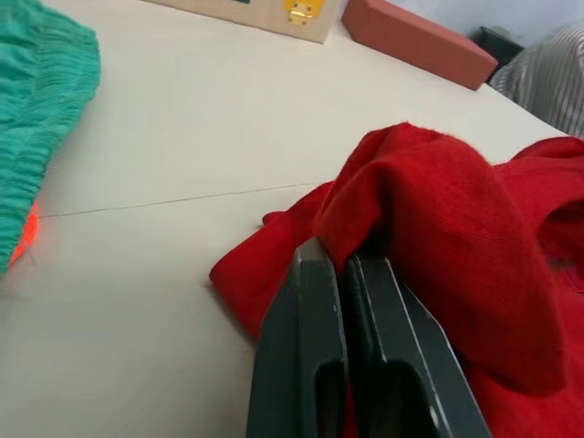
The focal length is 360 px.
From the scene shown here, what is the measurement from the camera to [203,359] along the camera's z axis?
115mm

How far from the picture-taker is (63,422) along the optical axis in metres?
0.091

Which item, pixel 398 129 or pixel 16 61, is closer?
pixel 398 129

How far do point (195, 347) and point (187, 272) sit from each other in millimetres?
30

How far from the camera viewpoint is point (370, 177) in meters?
0.073

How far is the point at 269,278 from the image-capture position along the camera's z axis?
134 mm

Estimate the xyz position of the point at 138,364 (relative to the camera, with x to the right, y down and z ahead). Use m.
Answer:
(-0.047, 0.044, 0.107)

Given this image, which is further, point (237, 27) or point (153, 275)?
point (237, 27)

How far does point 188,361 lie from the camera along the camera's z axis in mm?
113

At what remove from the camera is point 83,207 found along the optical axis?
0.141 metres

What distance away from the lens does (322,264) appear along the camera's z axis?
0.231 feet

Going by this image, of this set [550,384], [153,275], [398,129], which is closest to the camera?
[550,384]

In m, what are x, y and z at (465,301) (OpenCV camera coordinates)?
(0.033, 0.016, 0.068)

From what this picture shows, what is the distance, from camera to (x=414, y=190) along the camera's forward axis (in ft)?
0.226

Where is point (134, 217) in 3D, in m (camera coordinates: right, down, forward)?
(-0.065, 0.000, 0.146)

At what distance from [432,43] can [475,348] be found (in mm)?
541

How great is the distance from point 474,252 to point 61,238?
13.3 centimetres

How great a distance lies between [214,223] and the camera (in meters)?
0.159

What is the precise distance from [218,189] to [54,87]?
86mm

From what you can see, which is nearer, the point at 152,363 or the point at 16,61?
the point at 152,363

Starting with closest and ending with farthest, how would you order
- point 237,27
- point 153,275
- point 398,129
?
point 398,129 → point 153,275 → point 237,27

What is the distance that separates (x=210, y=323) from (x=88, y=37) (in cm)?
17.4
